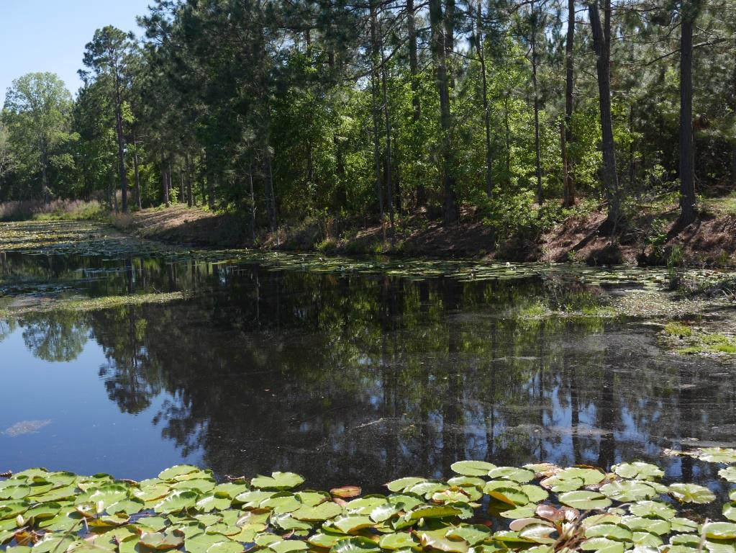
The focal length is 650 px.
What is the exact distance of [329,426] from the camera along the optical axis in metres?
5.72

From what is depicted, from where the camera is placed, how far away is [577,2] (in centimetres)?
1598

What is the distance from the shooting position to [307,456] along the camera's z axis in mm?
5047

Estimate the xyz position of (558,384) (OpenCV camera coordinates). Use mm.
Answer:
(1940, 1102, 6574)

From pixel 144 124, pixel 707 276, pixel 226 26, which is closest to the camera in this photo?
pixel 707 276

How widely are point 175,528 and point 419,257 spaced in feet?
54.3

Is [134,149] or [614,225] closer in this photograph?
[614,225]

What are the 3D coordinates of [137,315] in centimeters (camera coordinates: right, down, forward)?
(-414, 69, 1159)

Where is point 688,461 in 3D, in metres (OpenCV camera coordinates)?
(2.29, 1.32, 4.61)

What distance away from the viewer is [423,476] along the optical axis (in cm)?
458

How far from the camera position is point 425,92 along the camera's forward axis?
76.0ft

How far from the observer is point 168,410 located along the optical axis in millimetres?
6473

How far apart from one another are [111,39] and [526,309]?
3671 centimetres

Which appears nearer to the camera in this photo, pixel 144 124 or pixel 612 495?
pixel 612 495

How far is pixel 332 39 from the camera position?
1873 centimetres

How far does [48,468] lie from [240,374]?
105 inches

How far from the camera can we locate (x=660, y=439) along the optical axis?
505cm

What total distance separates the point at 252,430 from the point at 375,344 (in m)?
3.28

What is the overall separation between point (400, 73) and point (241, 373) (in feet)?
58.9

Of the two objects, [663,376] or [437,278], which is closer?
[663,376]

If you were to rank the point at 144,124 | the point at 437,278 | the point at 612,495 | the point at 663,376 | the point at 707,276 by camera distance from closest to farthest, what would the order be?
the point at 612,495 → the point at 663,376 → the point at 707,276 → the point at 437,278 → the point at 144,124

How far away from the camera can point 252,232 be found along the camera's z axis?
27.0 meters

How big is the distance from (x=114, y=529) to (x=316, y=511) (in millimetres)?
1193
